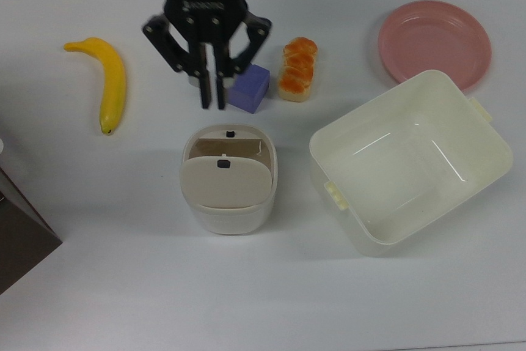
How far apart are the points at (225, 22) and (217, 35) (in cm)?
1.5
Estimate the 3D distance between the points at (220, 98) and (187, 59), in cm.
5.4
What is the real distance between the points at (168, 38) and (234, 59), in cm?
7.0
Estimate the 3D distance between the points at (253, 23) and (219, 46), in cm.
4.1
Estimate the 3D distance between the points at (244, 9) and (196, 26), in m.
0.051
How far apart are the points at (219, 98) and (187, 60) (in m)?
0.051
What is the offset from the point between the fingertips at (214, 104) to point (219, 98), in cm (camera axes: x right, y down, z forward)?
0.8, -0.6, -1.7
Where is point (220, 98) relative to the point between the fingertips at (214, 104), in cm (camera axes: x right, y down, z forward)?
0.8, -0.6, -1.7
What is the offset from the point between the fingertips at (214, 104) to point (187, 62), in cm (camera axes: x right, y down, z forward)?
-2.4, -4.3, -2.9
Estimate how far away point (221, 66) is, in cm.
56.0
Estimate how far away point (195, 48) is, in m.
0.548
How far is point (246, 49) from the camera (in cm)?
54.7
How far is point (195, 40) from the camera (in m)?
0.544
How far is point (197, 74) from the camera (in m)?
0.568
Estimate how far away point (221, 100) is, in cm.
58.1
